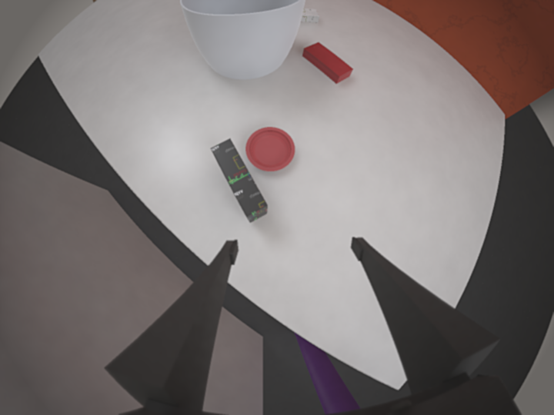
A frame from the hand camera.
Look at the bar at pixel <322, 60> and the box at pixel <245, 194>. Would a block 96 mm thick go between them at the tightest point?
Yes.
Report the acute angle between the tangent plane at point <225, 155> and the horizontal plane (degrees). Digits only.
0
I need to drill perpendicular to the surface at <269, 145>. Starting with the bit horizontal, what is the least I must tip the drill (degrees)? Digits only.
90
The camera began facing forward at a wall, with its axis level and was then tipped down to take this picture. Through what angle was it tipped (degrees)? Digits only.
80
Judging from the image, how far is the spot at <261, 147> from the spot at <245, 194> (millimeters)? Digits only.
93
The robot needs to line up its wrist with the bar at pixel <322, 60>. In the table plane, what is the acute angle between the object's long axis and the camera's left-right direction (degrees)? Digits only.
49
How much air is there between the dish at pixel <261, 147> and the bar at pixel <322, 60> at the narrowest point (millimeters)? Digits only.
129
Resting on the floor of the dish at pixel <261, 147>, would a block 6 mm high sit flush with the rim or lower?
Yes.
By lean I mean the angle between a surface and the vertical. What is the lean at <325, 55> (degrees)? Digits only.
90
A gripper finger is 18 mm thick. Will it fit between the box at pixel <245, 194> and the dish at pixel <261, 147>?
No.
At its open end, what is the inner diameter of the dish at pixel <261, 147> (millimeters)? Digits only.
51
